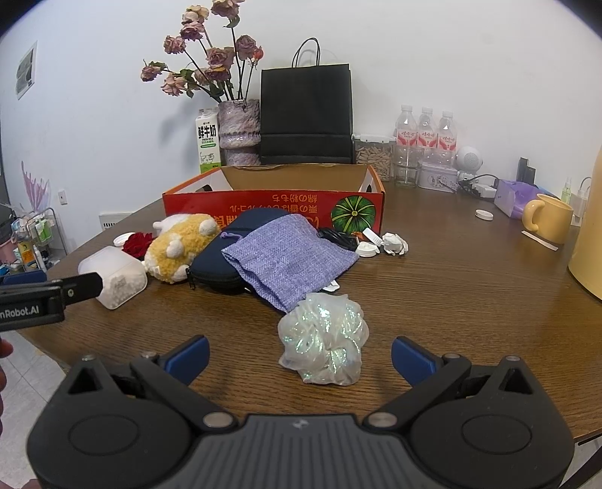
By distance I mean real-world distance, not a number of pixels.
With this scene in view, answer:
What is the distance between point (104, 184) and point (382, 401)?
4.792 ft

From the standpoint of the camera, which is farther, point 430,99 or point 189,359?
point 430,99

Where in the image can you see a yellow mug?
(549, 222)

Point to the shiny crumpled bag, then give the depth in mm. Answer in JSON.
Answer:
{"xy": [324, 339], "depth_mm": 169}

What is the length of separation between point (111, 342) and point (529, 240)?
65.1cm

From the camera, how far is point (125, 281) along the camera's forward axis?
0.27 meters

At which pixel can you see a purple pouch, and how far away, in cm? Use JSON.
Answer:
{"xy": [290, 260], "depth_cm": 27.6}

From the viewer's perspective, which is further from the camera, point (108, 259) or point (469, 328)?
point (108, 259)

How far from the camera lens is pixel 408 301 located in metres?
0.27

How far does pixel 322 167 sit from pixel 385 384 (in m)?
0.48

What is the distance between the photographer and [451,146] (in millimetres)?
667

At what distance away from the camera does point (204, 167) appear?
824 millimetres

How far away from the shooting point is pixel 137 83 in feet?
2.61

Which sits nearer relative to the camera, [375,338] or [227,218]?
[375,338]

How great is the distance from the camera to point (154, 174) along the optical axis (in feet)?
3.27

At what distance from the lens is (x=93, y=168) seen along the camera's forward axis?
1044 millimetres

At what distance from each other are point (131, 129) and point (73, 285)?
1129 mm

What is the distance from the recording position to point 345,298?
0.19 m

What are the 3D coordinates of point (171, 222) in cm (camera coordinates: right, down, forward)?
(-17.5, -6.5, 34.1)

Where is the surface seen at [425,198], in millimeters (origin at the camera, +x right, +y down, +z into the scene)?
(286, -168, 590)
